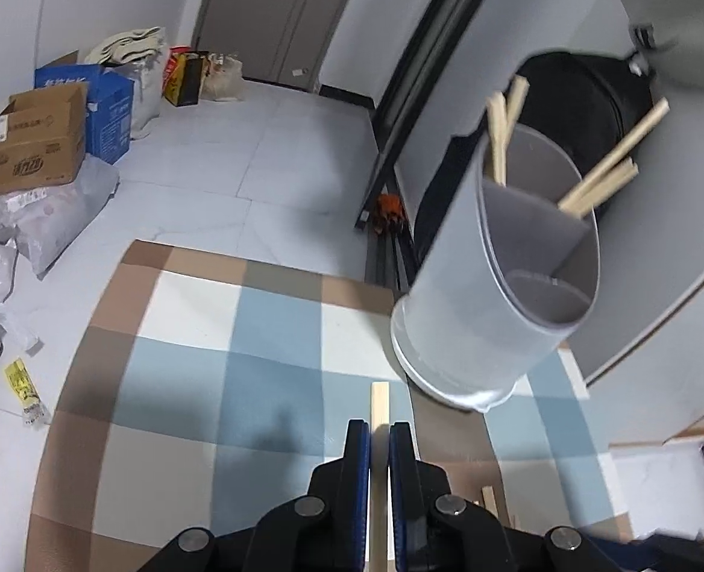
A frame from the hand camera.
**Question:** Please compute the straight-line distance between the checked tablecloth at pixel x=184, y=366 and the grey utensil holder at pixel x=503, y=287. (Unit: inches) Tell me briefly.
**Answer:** Looks like 7.5 in.

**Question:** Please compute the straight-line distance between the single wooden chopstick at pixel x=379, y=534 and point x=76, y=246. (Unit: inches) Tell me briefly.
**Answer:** Looks like 38.8 in.

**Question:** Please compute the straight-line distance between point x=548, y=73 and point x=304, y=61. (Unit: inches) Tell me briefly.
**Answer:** Looks like 82.3 in.

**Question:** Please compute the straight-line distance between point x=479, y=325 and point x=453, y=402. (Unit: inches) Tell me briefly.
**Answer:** Looks like 2.9 in.

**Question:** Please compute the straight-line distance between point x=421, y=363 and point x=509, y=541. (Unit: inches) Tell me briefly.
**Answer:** Looks like 7.5 in.

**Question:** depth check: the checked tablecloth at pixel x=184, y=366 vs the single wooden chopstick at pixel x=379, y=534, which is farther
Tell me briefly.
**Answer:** The checked tablecloth is the farther one.

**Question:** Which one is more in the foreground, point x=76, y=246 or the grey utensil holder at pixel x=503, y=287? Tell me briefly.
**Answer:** The grey utensil holder at pixel x=503, y=287 is nearer.

